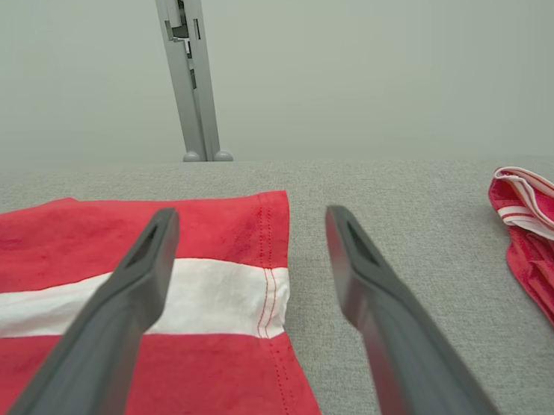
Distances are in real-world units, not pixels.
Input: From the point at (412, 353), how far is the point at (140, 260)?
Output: ~5.9 centimeters
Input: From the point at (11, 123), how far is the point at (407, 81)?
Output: ~84.2 centimeters
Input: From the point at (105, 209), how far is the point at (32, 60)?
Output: ~67.9 centimeters
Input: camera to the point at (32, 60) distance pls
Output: ~68.5 centimeters
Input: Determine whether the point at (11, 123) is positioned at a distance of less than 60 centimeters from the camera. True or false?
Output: false
